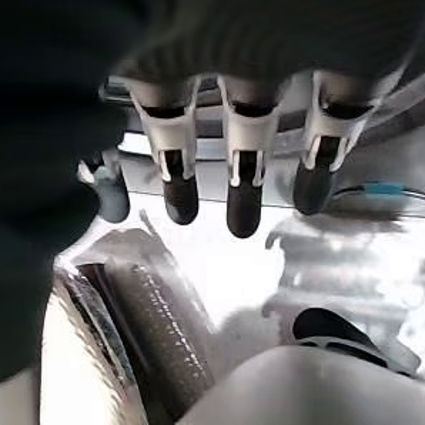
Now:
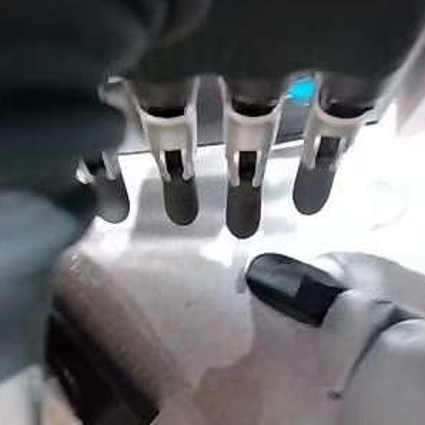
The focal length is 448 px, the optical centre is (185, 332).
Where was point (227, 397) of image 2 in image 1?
hidden
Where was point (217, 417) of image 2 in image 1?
out of view
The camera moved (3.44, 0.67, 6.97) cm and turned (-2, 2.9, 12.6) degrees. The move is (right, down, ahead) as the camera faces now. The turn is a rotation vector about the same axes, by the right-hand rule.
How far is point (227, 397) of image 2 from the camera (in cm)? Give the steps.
Same point in image 1: hidden, so can't triangulate
Depth ≈ 63.0 cm
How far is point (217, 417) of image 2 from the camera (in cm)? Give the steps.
Same point in image 1: out of view, so can't triangulate
Depth ≈ 63.4 cm
